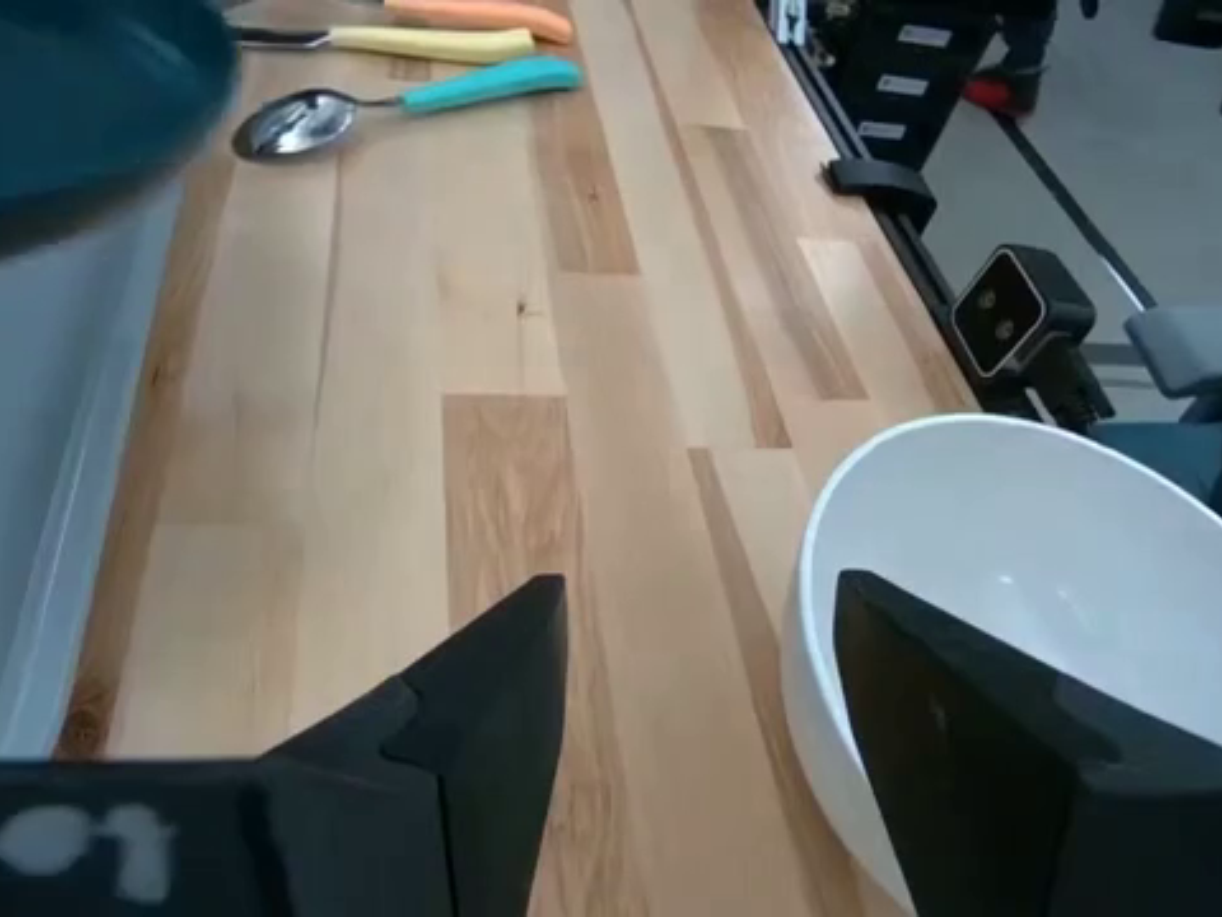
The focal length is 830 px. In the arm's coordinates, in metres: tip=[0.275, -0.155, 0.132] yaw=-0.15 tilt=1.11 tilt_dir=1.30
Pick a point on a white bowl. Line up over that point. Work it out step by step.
White bowl: pixel (1062, 640)
Spot straight below the gripper: (550, 905)
Offset right in the image ≈ 0.151 m
Offset up in the image ≈ 0.075 m
Image right, in the arm's axes = (cos(yaw), sin(yaw)) = (cos(-0.15), sin(-0.15)) = (0.989, -0.149)
Image up, in the arm's axes = (-sin(yaw), cos(yaw)) = (0.149, 0.989)
Move = offset right · image right + offset up · image up = 0.151 · (0.989, -0.149) + 0.075 · (0.149, 0.989) = (0.161, 0.052) m
New position = tip + move = (0.275, -0.155) + (0.161, 0.052) = (0.436, -0.103) m
Distance to move = √(0.161² + 0.052²) = 0.169 m
Lined up to begin with (within 0.02 m)? 0.169 ≥ 0.02, so no
